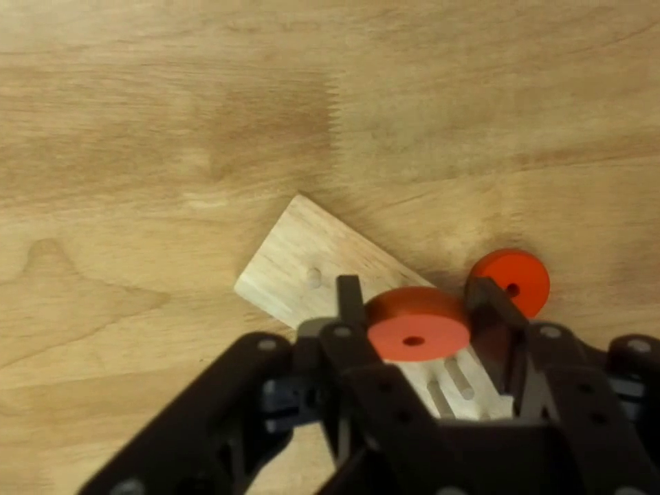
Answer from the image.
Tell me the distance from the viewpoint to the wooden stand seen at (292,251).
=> 23.5 centimeters
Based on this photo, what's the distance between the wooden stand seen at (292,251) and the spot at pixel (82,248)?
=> 9.6 centimeters
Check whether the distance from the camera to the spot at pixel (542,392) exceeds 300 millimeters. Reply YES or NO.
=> NO
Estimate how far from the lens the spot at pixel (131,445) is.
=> 8.7 centimeters
